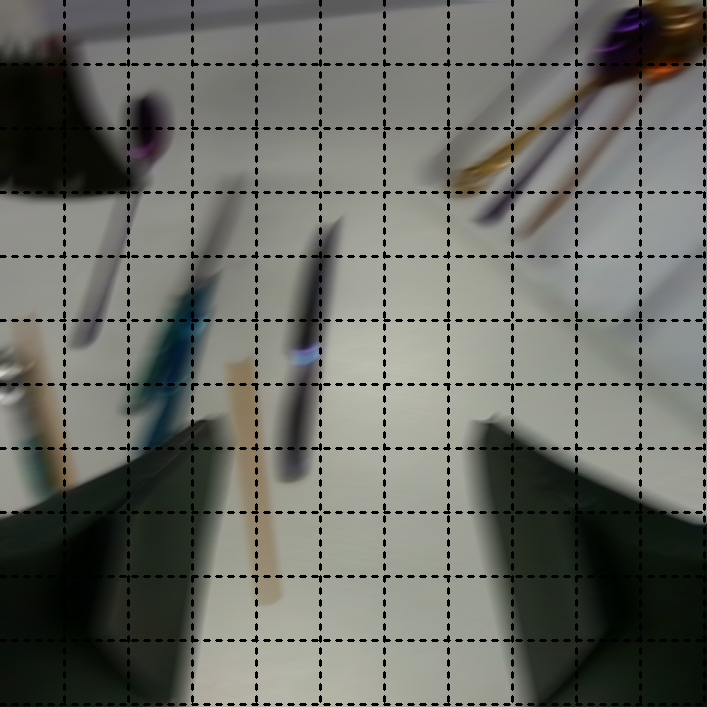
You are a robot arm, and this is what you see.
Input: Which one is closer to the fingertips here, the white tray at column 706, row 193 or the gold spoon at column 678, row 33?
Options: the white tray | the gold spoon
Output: the white tray
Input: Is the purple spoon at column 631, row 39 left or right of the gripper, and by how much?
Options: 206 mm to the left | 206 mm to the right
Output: 206 mm to the right
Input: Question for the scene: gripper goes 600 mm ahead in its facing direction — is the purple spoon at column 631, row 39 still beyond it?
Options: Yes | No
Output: No
